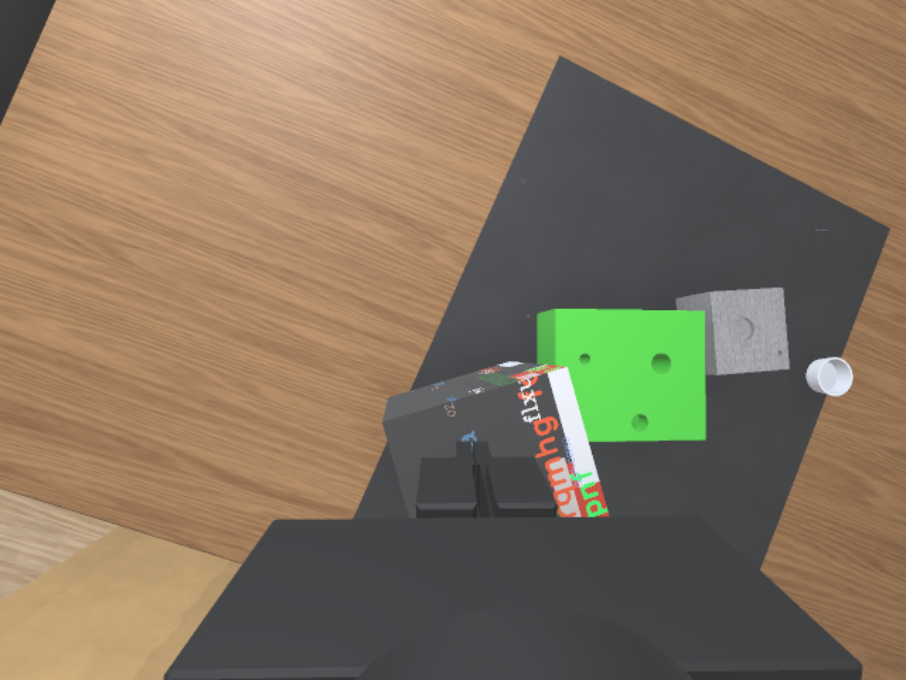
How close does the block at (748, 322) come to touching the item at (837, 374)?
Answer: 5.6 cm
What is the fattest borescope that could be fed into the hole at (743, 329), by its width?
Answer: 1.8 cm
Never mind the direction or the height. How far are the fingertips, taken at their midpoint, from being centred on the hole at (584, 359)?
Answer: 11.7 cm
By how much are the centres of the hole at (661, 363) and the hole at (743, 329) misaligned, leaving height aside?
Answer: 7.4 cm
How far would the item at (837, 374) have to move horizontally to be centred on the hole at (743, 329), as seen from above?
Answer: 11.8 cm
